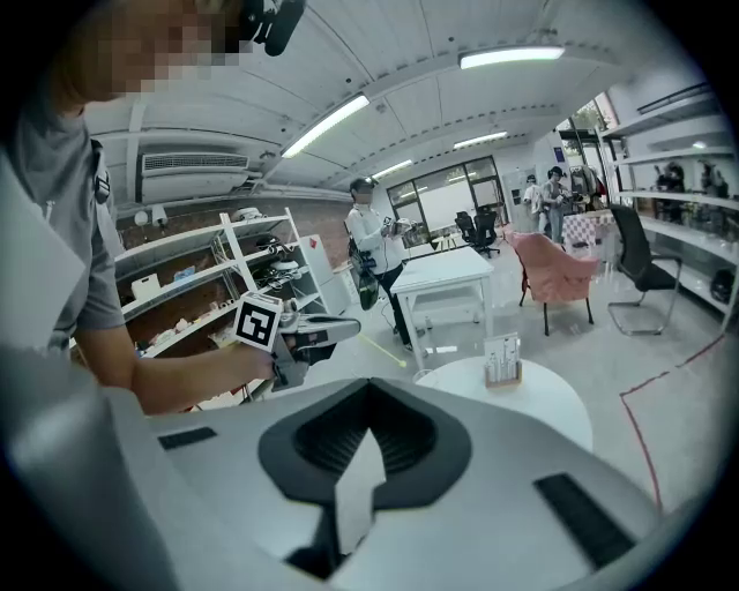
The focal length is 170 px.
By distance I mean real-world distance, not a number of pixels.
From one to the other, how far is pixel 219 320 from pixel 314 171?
2.841m

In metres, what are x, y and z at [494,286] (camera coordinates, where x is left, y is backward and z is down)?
(-1.525, -1.876, -0.145)

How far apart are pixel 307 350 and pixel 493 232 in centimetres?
353.3

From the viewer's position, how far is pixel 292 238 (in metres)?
2.251

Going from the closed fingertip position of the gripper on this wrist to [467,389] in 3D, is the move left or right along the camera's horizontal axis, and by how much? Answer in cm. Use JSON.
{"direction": "right", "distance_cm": 26.2}

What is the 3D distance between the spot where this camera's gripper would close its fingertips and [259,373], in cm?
20.7

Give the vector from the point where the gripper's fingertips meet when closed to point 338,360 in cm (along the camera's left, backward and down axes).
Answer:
(30.6, -155.3, 56.3)

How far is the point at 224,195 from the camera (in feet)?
5.418

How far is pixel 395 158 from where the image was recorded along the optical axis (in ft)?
9.789

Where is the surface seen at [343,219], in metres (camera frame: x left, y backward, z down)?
(0.680, -4.157, -1.992)

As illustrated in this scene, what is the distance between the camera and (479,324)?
1416mm

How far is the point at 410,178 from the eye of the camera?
3.784m

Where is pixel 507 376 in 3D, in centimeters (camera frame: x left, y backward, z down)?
(-34.4, -35.0, 19.7)

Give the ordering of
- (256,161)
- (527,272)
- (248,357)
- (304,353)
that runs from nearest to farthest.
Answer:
(248,357), (304,353), (527,272), (256,161)

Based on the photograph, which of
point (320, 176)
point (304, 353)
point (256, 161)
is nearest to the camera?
point (304, 353)

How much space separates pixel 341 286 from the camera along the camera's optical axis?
301.8 centimetres

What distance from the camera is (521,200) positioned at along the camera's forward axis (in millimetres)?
2839

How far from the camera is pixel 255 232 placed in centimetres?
205.3

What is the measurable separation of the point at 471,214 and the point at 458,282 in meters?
3.872

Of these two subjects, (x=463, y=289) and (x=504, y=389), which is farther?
(x=463, y=289)

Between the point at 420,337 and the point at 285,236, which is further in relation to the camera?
the point at 285,236

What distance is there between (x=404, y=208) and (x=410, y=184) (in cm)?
62.8

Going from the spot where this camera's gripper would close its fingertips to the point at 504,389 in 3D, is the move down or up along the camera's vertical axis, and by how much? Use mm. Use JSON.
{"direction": "down", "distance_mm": 175}

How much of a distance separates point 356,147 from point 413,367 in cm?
319.1

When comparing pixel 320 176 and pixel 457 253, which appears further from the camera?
pixel 320 176

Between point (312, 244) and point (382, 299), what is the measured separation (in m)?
1.357

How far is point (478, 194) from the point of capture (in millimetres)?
3480
